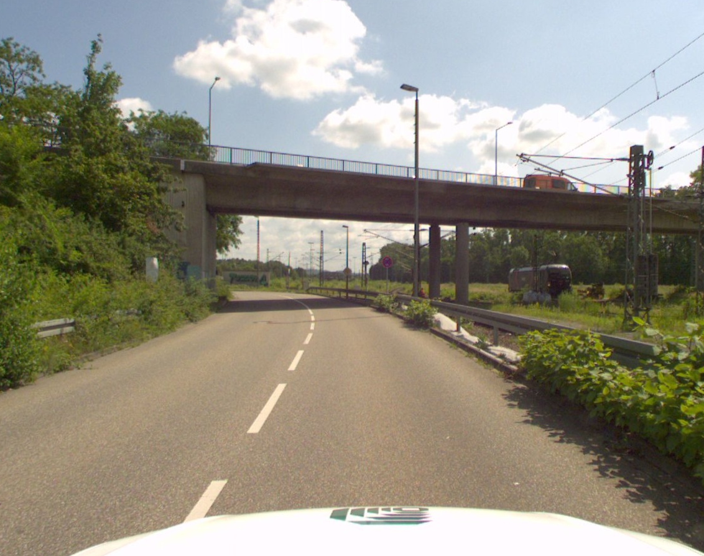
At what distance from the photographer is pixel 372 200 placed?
41.3 metres

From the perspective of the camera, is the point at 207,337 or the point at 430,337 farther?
the point at 207,337

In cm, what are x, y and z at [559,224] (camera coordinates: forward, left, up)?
(5628, -1958, 494)

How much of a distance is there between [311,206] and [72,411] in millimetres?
32246

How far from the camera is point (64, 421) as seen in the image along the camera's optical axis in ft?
22.5

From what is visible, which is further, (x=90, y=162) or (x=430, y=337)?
(x=90, y=162)

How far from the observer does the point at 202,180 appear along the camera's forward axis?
33134 millimetres

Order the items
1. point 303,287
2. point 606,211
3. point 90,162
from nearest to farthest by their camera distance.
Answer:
1. point 90,162
2. point 606,211
3. point 303,287

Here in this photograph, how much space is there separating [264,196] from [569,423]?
1301 inches

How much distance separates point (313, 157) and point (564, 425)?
31.4 meters

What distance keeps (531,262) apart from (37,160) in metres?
60.5

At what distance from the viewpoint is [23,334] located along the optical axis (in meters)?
9.71

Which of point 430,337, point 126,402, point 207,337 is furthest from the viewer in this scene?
point 207,337

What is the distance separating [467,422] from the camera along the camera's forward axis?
6281 mm

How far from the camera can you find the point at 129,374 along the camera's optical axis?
10.5 meters

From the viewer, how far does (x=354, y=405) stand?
733 centimetres

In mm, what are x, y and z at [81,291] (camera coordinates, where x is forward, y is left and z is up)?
(14213, 6267, -320)

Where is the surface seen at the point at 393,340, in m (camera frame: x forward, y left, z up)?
(15.22, -1.05, -1.55)

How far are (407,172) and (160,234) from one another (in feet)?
59.7

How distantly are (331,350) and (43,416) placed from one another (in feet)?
22.5

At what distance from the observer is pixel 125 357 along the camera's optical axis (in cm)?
1307

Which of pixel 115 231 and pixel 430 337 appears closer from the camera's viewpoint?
pixel 430 337

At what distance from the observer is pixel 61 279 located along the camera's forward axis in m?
15.5
